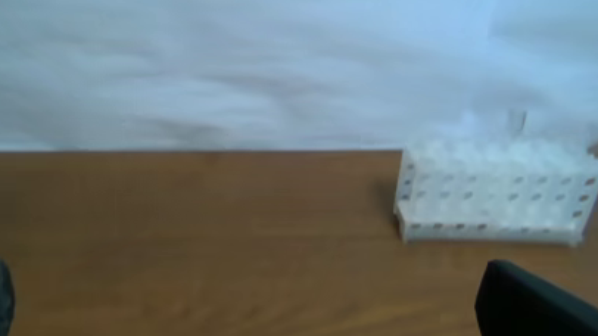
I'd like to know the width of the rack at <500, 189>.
9.9 centimetres

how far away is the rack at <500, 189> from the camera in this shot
45.9 centimetres

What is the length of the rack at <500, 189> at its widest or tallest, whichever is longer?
18.6 centimetres

